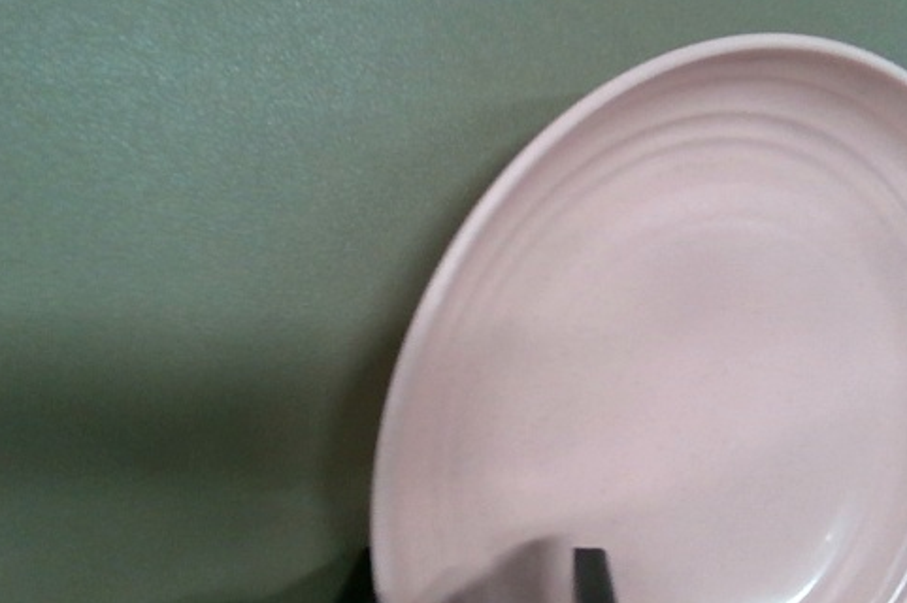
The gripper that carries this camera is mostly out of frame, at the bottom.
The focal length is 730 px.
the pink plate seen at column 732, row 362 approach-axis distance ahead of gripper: 3.0 centimeters
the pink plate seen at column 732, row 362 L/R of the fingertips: Right
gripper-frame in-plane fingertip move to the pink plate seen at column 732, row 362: 6.3 centimeters right, 4.7 centimeters up
